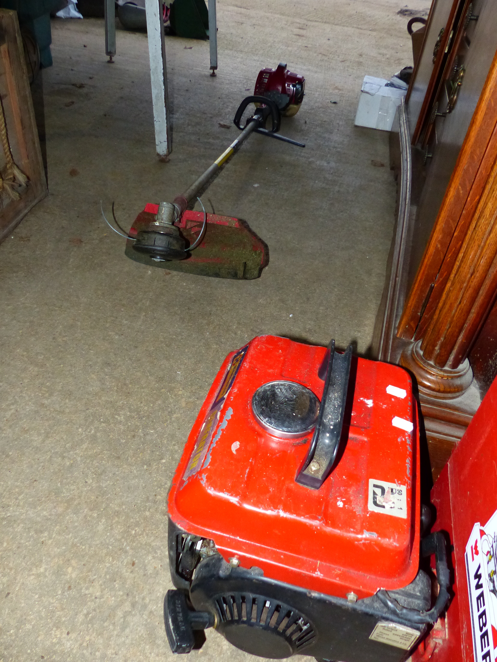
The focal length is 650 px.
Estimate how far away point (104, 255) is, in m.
1.799
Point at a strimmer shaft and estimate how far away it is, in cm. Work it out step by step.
Pixel: (213, 169)
Edge pixels: (177, 207), (257, 122)
Apparent size = √((257 - 177)² + (207 - 122)²) = 117 px
Actual size ≈ 33.8 cm
Distance from the camera = focal length × actual size / apparent size = 650 × 33.8 / 117 = 187.8 cm
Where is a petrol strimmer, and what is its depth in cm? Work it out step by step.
Pixel: (217, 232)
Edge pixels: (175, 269), (293, 75)
Apparent size = √((293 - 175)² + (269 - 75)²) = 227 px
Actual size ≈ 61.6 cm
Distance from the camera = focal length × actual size / apparent size = 650 × 61.6 / 227 = 176.4 cm
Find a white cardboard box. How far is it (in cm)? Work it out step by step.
Pixel: (378, 103)
Edge pixels: (371, 128), (384, 79)
Apparent size = √((384 - 371)² + (128 - 79)²) = 51 px
Actual size ≈ 20.7 cm
Distance from the camera = focal length × actual size / apparent size = 650 × 20.7 / 51 = 263.8 cm
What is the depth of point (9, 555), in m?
1.170
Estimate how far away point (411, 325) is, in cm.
125.8
